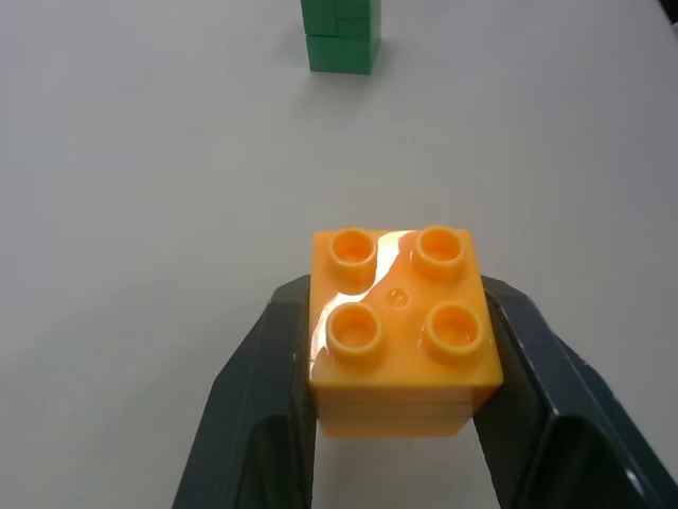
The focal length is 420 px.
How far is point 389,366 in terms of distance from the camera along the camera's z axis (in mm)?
69

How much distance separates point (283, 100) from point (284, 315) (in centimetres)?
15.4

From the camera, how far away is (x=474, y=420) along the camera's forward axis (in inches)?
3.19

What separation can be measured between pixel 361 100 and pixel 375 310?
0.151m

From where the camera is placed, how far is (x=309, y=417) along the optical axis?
0.069 metres

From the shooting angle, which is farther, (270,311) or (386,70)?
(386,70)

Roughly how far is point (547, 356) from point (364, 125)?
0.145 meters

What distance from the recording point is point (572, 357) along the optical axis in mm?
64

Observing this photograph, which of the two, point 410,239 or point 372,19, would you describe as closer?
point 410,239

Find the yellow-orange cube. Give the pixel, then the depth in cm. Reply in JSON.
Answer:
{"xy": [403, 328], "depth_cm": 7.3}

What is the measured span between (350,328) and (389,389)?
0.47 inches

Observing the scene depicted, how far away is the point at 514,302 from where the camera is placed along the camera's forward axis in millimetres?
77

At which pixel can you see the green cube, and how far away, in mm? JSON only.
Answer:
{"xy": [343, 33], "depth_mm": 187}

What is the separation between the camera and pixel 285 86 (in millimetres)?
206

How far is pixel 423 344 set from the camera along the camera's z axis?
7.1 cm

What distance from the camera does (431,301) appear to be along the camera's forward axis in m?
0.076

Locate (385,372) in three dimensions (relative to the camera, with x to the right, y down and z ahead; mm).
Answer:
(8, 19, 68)

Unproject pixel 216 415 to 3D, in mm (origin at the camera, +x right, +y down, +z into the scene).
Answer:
(-17, 23, 59)
